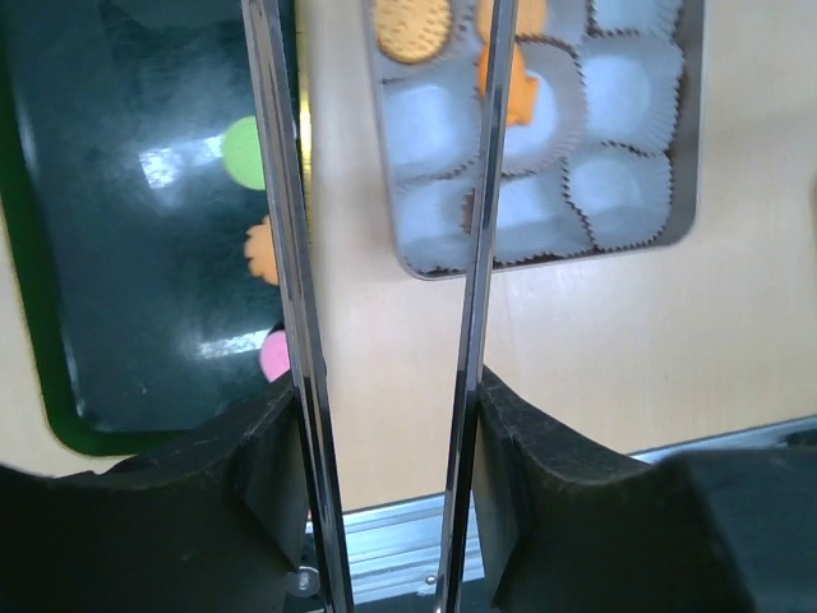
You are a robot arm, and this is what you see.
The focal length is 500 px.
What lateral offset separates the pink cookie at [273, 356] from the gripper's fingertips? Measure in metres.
The arm's lateral step to align the jaws with the pink cookie at [273, 356] is 0.087 m to the left.
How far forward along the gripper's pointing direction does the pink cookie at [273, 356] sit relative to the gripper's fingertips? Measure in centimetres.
Along the tool axis, the pink cookie at [273, 356] sits beyond the tool tip by 10.8 cm.
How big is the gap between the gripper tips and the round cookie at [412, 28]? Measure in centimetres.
From the end effector fingertips to the round cookie at [412, 28] it is 22.7 cm.
